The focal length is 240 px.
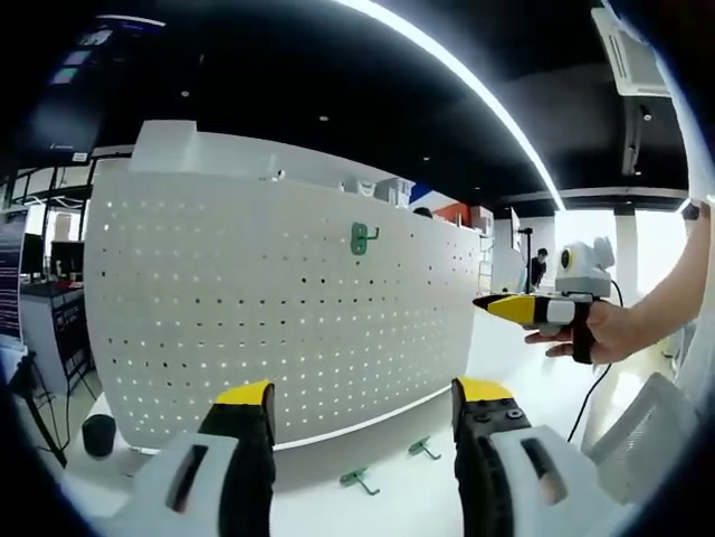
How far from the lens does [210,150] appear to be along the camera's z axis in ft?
6.777

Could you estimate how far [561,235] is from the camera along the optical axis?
385.0 centimetres

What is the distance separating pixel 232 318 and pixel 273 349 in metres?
0.063

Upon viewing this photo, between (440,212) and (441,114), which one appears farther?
(440,212)

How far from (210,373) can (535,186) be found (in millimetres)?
5172

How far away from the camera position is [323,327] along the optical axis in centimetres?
30.3

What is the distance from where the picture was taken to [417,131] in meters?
2.503

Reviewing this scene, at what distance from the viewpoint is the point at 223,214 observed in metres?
0.224

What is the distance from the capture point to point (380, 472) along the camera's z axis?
239 millimetres

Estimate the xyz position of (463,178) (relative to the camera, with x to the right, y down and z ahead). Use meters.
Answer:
(1.750, -1.625, 3.561)

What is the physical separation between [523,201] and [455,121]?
302.4 centimetres

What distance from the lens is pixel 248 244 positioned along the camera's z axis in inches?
9.60

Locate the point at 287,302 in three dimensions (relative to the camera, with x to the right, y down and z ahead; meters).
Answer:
(-0.088, 0.035, 0.275)

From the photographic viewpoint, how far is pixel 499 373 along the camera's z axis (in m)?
0.551

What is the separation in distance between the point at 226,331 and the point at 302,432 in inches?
7.63

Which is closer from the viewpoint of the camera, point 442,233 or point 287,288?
point 287,288

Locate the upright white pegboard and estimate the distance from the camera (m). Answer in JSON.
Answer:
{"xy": [268, 302], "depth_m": 0.261}

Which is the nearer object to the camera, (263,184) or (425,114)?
(263,184)
